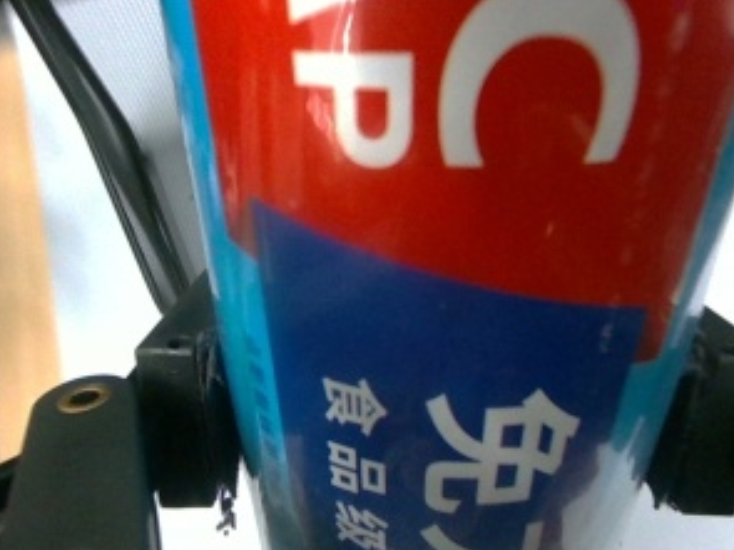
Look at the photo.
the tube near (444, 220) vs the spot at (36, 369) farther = the spot at (36, 369)
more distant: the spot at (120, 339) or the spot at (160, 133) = the spot at (160, 133)
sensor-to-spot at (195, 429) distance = 7.6 cm
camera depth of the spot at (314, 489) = 6.9 cm
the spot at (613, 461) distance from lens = 6.6 cm
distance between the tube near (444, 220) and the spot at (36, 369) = 33.7 cm
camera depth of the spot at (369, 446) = 6.2 cm
